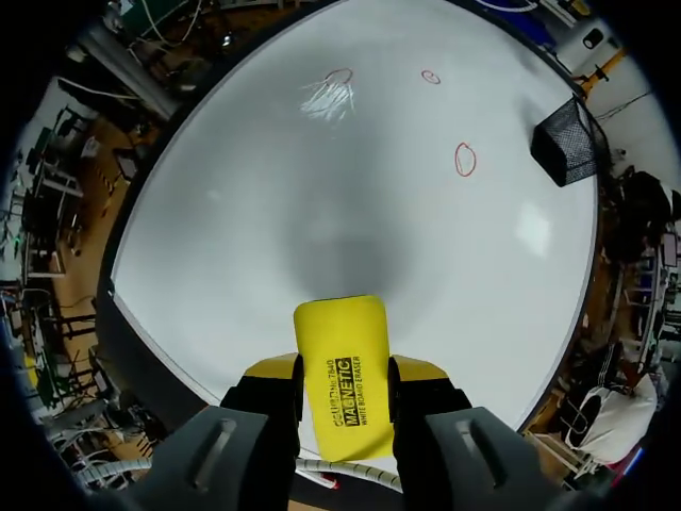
Question: Which sits in front relative to the camera, the spot at (x=248, y=377) or the eraser at pixel (x=341, y=367)?
Answer: spot at (x=248, y=377)

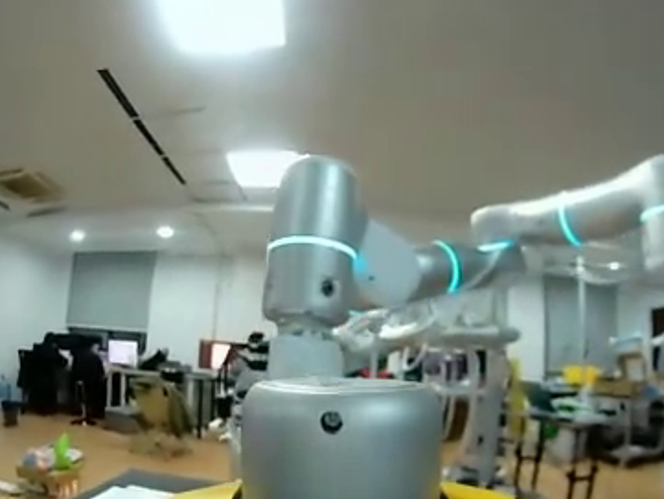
Question: Which sits in front relative to the camera, the spot at (x=598, y=448) or the spot at (x=210, y=39)?
Answer: spot at (x=210, y=39)

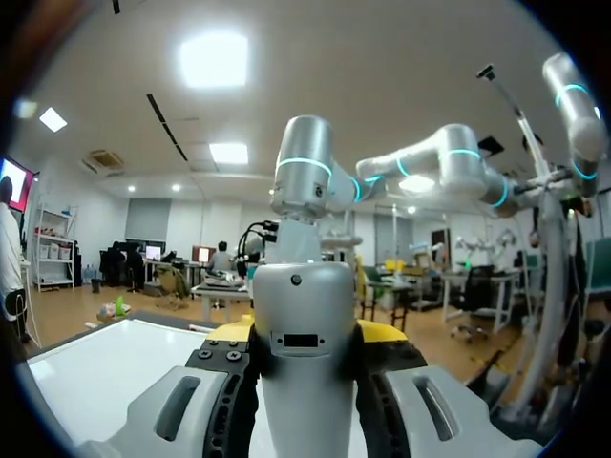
Question: Which sits in front relative to the camera, the spot at (x=219, y=94) or the spot at (x=447, y=226)?
Answer: spot at (x=219, y=94)

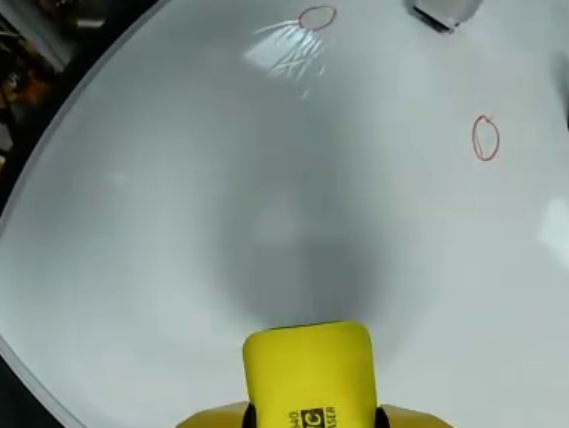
Question: Which sits in front relative to the camera, the spot at (x=234, y=336) or the eraser at pixel (x=309, y=416)?
Answer: eraser at pixel (x=309, y=416)

